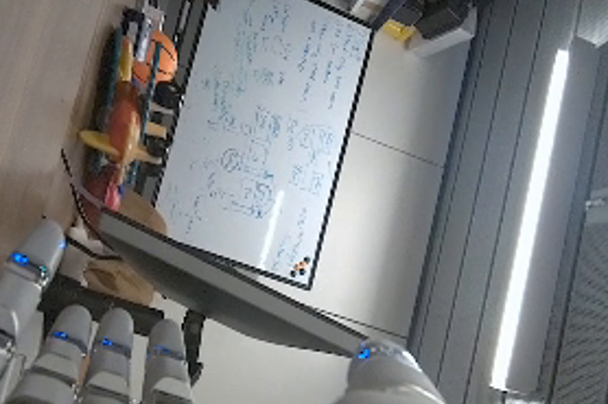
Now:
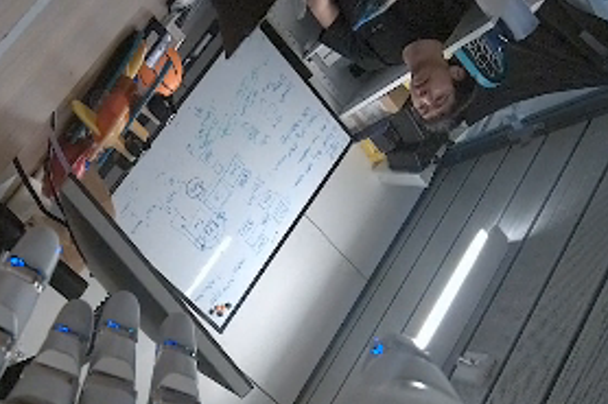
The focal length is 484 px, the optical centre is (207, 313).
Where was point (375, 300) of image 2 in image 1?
[459, 184]
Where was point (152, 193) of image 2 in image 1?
[191, 185]
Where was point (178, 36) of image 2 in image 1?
[157, 15]
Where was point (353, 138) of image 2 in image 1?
[373, 28]
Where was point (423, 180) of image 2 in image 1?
[467, 31]
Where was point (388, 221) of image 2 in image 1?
[443, 94]
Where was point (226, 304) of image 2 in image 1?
[305, 259]
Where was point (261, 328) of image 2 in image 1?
[348, 267]
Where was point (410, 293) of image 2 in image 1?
[497, 159]
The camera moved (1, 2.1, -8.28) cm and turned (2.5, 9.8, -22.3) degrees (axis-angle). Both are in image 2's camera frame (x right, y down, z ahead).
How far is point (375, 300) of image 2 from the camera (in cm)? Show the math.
In image 1: (459, 184)
Lens distortion: small, but non-square pixels can throw off triangulation
Depth ≈ 275.0 cm
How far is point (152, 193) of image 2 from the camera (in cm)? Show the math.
In image 1: (191, 185)
Lens distortion: small, but non-square pixels can throw off triangulation
Depth ≈ 211.6 cm
